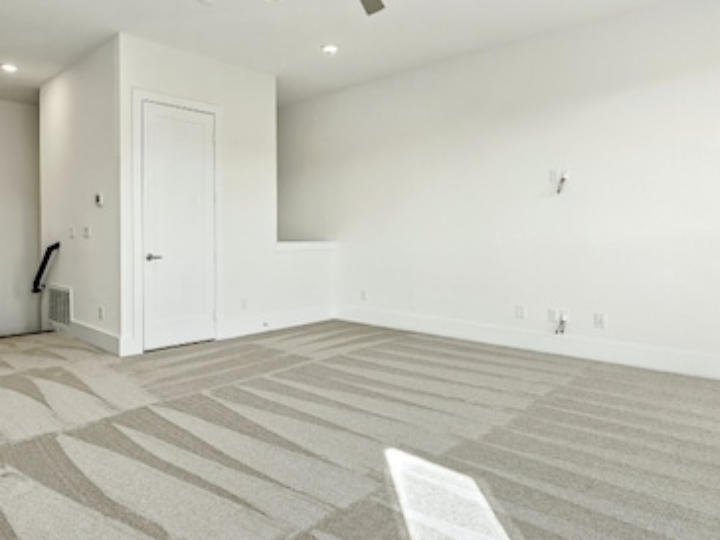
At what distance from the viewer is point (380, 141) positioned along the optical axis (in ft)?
20.5

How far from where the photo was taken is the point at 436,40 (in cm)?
490

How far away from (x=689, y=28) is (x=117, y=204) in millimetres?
5151

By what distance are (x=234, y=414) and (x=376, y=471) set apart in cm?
109

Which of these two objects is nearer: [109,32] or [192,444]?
[192,444]

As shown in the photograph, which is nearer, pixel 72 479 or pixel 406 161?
pixel 72 479

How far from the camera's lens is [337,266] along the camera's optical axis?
22.3ft

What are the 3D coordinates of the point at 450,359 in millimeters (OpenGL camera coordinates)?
(795, -799, -4671)

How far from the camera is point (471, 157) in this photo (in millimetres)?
5440

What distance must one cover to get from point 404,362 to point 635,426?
1833mm

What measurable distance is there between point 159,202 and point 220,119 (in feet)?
3.96

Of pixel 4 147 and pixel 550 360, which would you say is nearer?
pixel 550 360

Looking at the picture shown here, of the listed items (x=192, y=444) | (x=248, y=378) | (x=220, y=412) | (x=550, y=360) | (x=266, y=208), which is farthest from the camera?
(x=266, y=208)

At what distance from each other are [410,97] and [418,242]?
1729 mm

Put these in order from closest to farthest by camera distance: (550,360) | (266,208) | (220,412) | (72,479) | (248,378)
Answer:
(72,479) → (220,412) → (248,378) → (550,360) → (266,208)

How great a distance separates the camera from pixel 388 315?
244 inches

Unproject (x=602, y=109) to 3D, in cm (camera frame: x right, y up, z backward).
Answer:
(216, 146, -462)

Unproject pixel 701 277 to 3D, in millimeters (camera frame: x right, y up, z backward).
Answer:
(2702, -48, -4239)

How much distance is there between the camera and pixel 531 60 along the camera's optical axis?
496 cm

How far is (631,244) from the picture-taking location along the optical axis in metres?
4.53

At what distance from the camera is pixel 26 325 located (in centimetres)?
683

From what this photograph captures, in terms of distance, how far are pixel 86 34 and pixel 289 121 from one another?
3.29m

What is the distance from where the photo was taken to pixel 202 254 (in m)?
5.21
